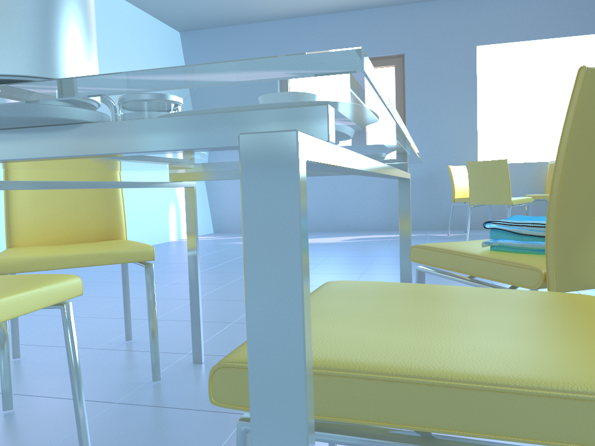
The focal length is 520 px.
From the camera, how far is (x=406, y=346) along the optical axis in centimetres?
46

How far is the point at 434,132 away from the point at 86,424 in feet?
17.3

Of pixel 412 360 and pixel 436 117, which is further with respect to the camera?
pixel 436 117

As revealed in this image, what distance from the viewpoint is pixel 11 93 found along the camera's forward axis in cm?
30

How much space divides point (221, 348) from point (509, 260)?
1.05 m

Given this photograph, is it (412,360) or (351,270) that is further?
(351,270)

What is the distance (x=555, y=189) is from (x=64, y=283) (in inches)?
33.8

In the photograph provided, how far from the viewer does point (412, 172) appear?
5.78 meters

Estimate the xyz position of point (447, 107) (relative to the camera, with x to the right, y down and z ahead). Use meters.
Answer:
(1.64, -1.27, 5.64)

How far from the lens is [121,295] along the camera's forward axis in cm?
268

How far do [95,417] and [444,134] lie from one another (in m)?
5.12

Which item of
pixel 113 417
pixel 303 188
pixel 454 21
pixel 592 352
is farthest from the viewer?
pixel 454 21

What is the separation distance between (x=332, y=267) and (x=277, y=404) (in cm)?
311

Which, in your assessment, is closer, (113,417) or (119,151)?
(119,151)

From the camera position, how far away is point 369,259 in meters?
3.68

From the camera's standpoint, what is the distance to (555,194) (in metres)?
0.86

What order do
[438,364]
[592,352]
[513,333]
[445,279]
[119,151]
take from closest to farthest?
1. [119,151]
2. [438,364]
3. [592,352]
4. [513,333]
5. [445,279]

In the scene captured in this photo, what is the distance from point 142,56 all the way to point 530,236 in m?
5.19

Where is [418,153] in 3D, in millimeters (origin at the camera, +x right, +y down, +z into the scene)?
(238, -138, 1014)

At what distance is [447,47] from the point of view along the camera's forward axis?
559 centimetres

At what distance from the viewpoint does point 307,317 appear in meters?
0.27

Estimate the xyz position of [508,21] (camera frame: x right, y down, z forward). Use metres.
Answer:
(2.22, -2.12, 5.41)

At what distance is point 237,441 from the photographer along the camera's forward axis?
0.44 m
